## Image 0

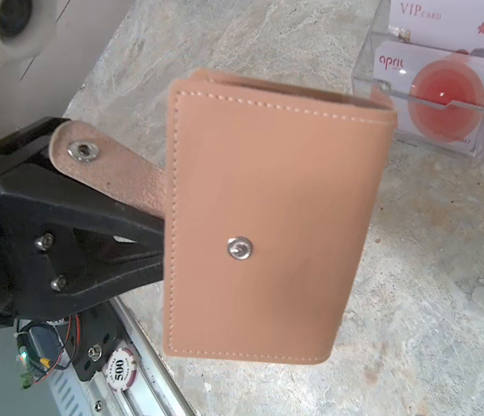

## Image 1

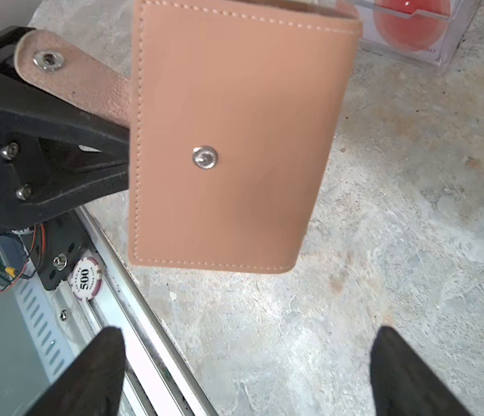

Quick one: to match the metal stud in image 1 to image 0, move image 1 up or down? down
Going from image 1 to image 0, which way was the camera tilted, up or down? up
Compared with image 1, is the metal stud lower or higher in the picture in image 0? lower
